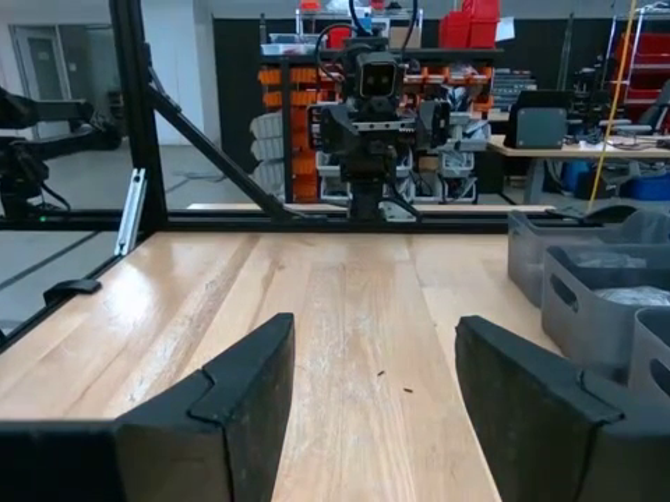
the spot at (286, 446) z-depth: 31.2 centimetres
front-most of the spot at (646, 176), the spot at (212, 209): the spot at (212, 209)
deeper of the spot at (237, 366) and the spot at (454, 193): the spot at (454, 193)
